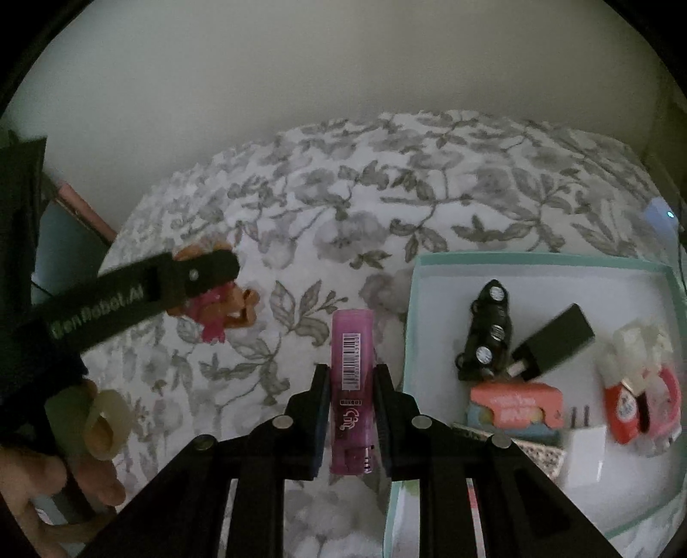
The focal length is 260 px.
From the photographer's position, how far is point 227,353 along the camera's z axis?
244 mm

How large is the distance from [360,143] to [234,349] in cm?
31.9

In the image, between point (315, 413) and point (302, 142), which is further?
point (302, 142)

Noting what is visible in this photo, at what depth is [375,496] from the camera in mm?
153

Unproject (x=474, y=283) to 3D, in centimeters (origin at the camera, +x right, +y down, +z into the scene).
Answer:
(10.3, -1.5, 19.8)

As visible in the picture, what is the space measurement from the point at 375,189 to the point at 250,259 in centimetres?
16.3

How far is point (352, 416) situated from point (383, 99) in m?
0.49

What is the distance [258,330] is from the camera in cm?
24.5

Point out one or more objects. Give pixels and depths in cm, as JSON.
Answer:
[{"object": "box", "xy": [412, 309], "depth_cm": 18.0}, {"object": "lighter", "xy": [351, 378], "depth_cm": 11.5}, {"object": "black charger", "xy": [554, 339], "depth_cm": 12.6}, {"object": "toy car", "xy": [490, 331], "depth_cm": 15.1}]

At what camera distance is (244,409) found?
0.21 m

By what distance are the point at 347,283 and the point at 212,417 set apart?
18.7 cm

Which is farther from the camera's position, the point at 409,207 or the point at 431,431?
the point at 409,207

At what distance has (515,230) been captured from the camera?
207 mm

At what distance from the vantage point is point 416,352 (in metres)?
0.19

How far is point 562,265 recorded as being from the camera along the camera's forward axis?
0.16m

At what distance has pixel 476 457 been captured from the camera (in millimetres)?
62

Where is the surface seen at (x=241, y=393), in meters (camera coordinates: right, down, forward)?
(-0.098, 0.084, 0.220)

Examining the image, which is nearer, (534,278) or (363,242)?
(534,278)
